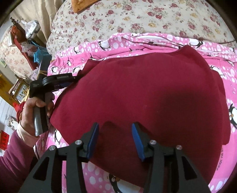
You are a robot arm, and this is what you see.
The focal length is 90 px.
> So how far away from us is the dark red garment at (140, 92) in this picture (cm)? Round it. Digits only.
13
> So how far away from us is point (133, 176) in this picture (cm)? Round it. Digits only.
8
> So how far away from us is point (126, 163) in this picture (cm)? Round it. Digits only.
9
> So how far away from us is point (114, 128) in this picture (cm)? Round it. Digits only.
12
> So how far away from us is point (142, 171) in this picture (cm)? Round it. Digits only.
8
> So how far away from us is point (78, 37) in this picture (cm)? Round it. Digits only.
39
